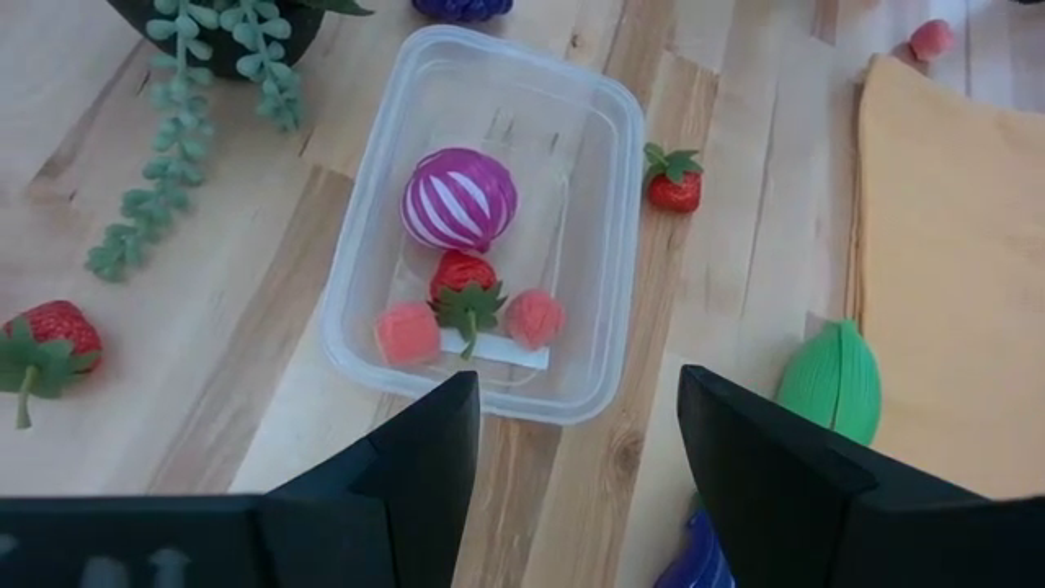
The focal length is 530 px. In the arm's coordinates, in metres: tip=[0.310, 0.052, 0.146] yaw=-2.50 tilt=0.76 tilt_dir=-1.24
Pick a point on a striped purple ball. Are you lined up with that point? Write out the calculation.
Striped purple ball: at (459, 204)
Going straight down, the gripper lands at: (461, 454)
Gap right in the image ~ -0.014 m
Gap up in the image ~ 0.099 m
Image right, in the arm's axes = (cos(yaw), sin(yaw)) = (cos(-2.50), sin(-2.50)) = (-0.801, -0.598)
Image up, in the arm's axes = (-sin(yaw), cos(yaw)) = (0.598, -0.801)
Move = gap right * image right + gap up * image up = -0.014 * (-0.801, -0.598) + 0.099 * (0.598, -0.801) = (0.070, -0.071) m
Goal = tip + move = (0.310, 0.052) + (0.070, -0.071) = (0.380, -0.019) m
Distance to move = sqrt(0.070**2 + (-0.071)**2) = 0.100 m
Lined up (within 0.02 m)? 0.100 >= 0.02, so no
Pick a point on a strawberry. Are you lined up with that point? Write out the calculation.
Strawberry: at (673, 173)
Going straight down, the gripper lands at: (461, 454)
Gap right in the image ~ 0.106 m
Gap up in the image ~ 0.148 m
Image right, in the arm's axes = (cos(yaw), sin(yaw)) = (cos(-2.50), sin(-2.50)) = (-0.801, -0.598)
Image up, in the arm's axes = (-sin(yaw), cos(yaw)) = (0.598, -0.801)
Move = gap right * image right + gap up * image up = 0.106 * (-0.801, -0.598) + 0.148 * (0.598, -0.801) = (0.004, -0.182) m
Goal = tip + move = (0.310, 0.052) + (0.004, -0.182) = (0.314, -0.130) m
Distance to move = sqrt(0.004**2 + (-0.182)**2) = 0.182 m
Lined up (within 0.02 m)? 0.182 >= 0.02, so no
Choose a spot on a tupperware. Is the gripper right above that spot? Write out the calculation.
Tupperware: at (484, 97)
Going straight down, the gripper lands at: (461, 454)
Gap right in the image ~ 0.003 m
Gap up in the image ~ 0.199 m
Image right, in the arm's axes = (cos(yaw), sin(yaw)) = (cos(-2.50), sin(-2.50)) = (-0.801, -0.598)
Image up, in the arm's axes = (-sin(yaw), cos(yaw)) = (0.598, -0.801)
Move = gap right * image right + gap up * image up = 0.003 * (-0.801, -0.598) + 0.199 * (0.598, -0.801) = (0.117, -0.161) m
Goal = tip + move = (0.310, 0.052) + (0.117, -0.161) = (0.427, -0.109) m
Distance to move = sqrt(0.117**2 + (-0.161)**2) = 0.199 m
Lined up (within 0.02 m)? 0.199 >= 0.02, so no
